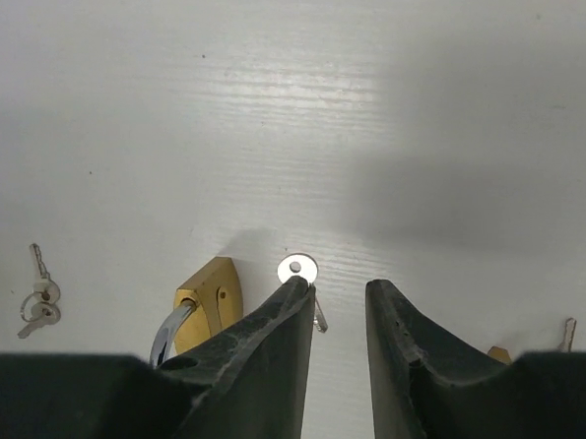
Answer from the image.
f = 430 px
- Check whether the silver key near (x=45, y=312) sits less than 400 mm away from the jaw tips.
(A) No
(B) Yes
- B
